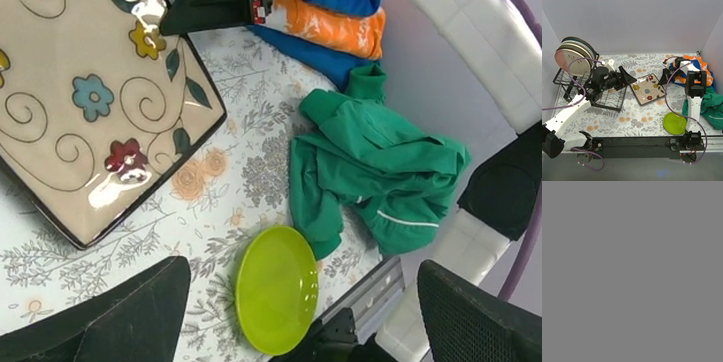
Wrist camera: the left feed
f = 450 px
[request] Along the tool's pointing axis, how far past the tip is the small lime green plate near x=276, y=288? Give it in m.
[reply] About 0.197 meters, forward only.
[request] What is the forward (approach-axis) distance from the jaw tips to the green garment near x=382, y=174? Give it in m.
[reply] 0.322 meters or so.
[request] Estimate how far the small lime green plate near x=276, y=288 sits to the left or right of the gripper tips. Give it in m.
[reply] It comes to 0.033 meters to the left.
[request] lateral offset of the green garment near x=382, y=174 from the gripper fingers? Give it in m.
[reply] 0.099 meters to the right, more or less.
